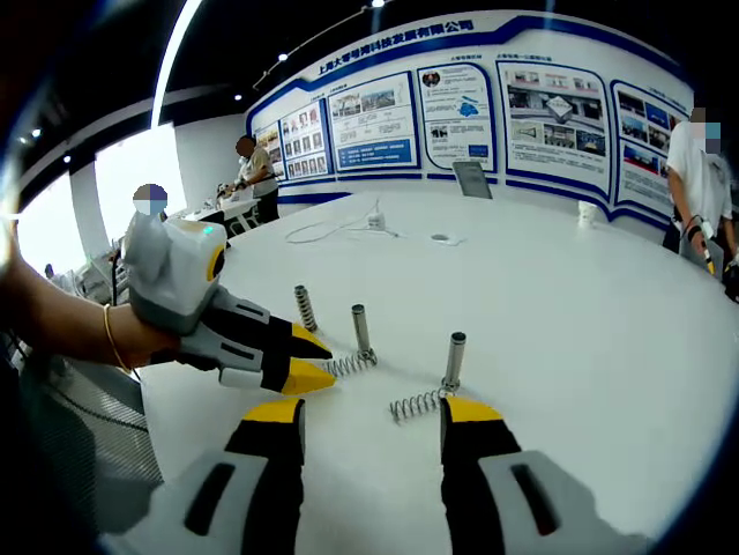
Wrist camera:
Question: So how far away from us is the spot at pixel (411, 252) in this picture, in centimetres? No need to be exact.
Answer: About 46cm

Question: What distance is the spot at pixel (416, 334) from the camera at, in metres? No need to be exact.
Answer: About 0.26m

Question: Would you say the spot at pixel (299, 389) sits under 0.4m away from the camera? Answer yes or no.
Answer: Yes

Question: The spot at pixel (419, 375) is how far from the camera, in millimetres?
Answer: About 208mm

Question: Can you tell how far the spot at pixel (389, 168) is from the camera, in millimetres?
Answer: About 2397mm

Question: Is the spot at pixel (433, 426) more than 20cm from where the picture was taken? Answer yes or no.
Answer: No

